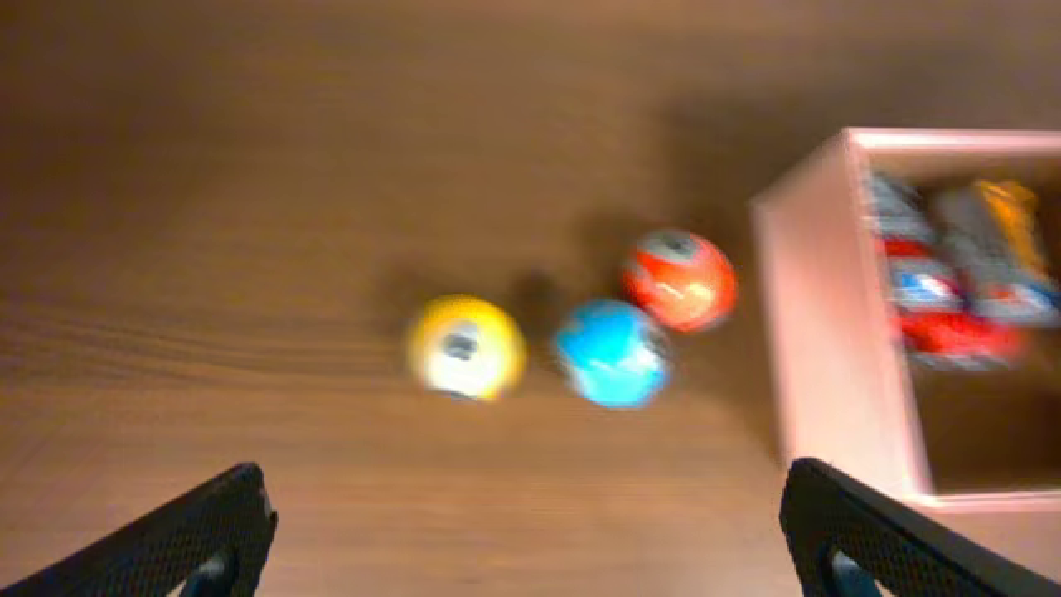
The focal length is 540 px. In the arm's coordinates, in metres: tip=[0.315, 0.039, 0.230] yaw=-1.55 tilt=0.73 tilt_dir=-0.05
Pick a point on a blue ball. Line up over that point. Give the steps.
Blue ball: pixel (614, 354)
Going straight down, the gripper lands at: (505, 460)
Gap right in the image: about 0.057 m
Gap up in the image: about 0.058 m
Image right, in the arm's axes = (cos(yaw), sin(yaw)) = (cos(-1.55), sin(-1.55)) = (0.021, -1.000)
Image up, in the arm's axes = (-sin(yaw), cos(yaw)) = (1.000, 0.021)
Move = gap right * image right + gap up * image up = 0.057 * (0.021, -1.000) + 0.058 * (1.000, 0.021) = (0.059, -0.056) m
New position = tip + move = (0.315, 0.039) + (0.059, -0.056) = (0.374, -0.017) m
Distance to move = sqrt(0.059^2 + (-0.056)^2) = 0.081 m
Already lined up (within 0.02 m)? 0.081 >= 0.02, so no
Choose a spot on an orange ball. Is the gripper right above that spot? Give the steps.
Orange ball: pixel (680, 279)
Going straight down, the gripper lands at: (505, 460)
Gap right in the image: about 0.098 m
Gap up in the image: about 0.102 m
Image right, in the arm's axes = (cos(yaw), sin(yaw)) = (cos(-1.55), sin(-1.55)) = (0.021, -1.000)
Image up, in the arm's axes = (-sin(yaw), cos(yaw)) = (1.000, 0.021)
Move = gap right * image right + gap up * image up = 0.098 * (0.021, -1.000) + 0.102 * (1.000, 0.021) = (0.104, -0.096) m
New position = tip + move = (0.315, 0.039) + (0.104, -0.096) = (0.419, -0.057) m
Distance to move = sqrt(0.104^2 + (-0.096)^2) = 0.142 m
Lined up (within 0.02 m)? 0.142 >= 0.02, so no
